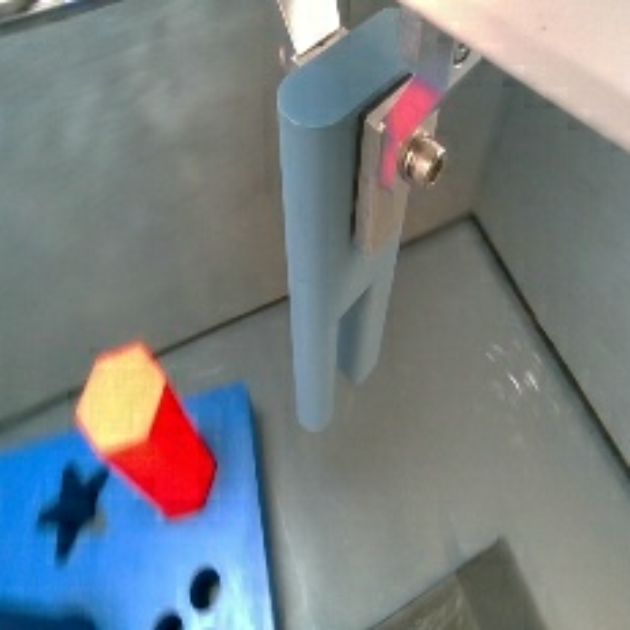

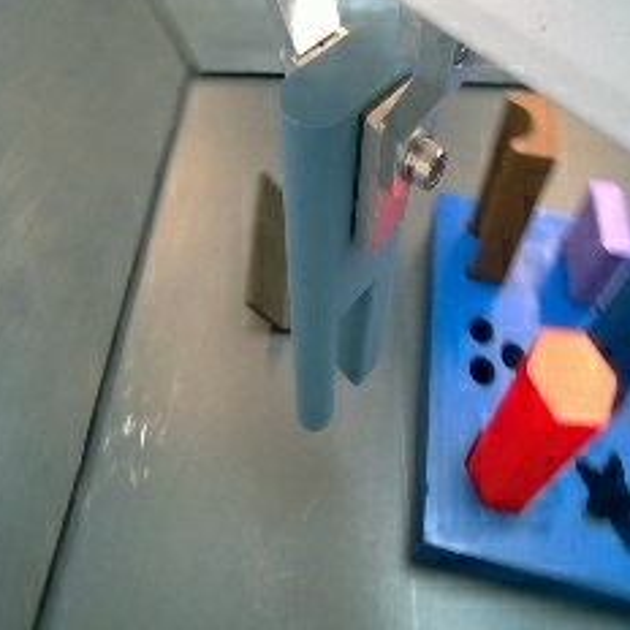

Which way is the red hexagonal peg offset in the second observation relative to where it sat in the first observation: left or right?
right

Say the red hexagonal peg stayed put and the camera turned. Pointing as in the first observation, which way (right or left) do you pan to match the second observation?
left

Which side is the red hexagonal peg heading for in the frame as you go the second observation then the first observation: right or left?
left

